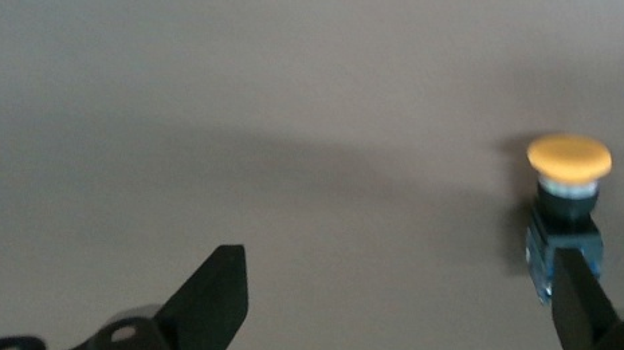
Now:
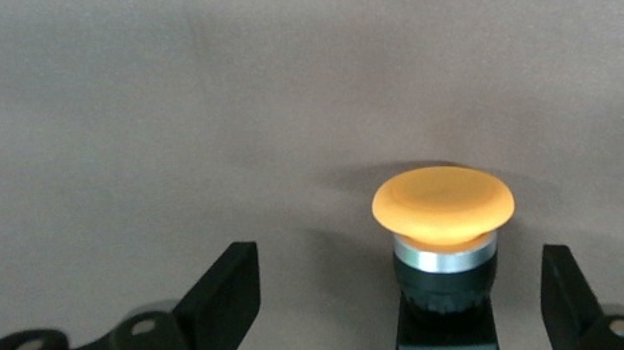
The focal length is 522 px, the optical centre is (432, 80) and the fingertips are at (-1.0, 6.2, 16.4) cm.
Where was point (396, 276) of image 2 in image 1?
[540, 198]
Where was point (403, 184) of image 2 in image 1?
[542, 144]
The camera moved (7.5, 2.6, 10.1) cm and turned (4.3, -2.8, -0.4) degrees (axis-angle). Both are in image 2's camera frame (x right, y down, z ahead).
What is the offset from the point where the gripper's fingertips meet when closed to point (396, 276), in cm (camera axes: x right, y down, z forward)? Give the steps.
In image 1: (540, 198)
Lens distortion: small
With the camera's turn undone = (540, 198) rotated by (-4.3, 2.8, 0.4) degrees = (568, 242)
Disparity in x = 568 - 396 = 172 px
Pixels from centre = 568 - 432 = 136 px
Depth = (focal length * move right - pixels from centre * move ahead) / disparity = (522 * 7.5 - 136 * 10.1) / 172 = (3915 - 1373.6) / 172 = 2541.4 / 172 = 14.8 cm
Right of the camera = (x - centre x) * depth / focal length = (396 - 432) * 14.8 / 522 = -1.0 cm
Down from the camera = (y - centre y) * depth / focal length = (276 - 80) * 14.8 / 522 = 5.6 cm
Offset = (right, down, depth) - fingertips = (-1.0, 5.6, 14.8) - (-1.0, 6.2, 16.4) = (0.0, -0.6, -1.6) cm
Would closing now pinch that exact spot? yes
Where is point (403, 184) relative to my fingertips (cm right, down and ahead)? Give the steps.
In image 1: (542, 144)
Lens distortion: small
With the camera's turn undone = (542, 144) rotated by (-4.3, 2.8, 0.4) degrees = (570, 186)
Disparity in x = 570 - 403 = 167 px
Pixels from centre = 570 - 432 = 138 px
Depth = (focal length * move right - pixels from centre * move ahead) / disparity = (522 * 7.5 - 138 * 10.1) / 167 = (3915 - 1393.8) / 167 = 2521.2 / 167 = 15.1 cm
Right of the camera = (x - centre x) * depth / focal length = (403 - 432) * 15.1 / 522 = -0.8 cm
Down from the camera = (y - centre y) * depth / focal length = (184 - 80) * 15.1 / 522 = 3.0 cm
Offset = (right, down, depth) - fingertips = (-0.8, 3.0, 15.1) - (-1.0, 6.2, 16.4) = (0.2, -3.2, -1.3) cm
Would closing now pinch that exact spot? no
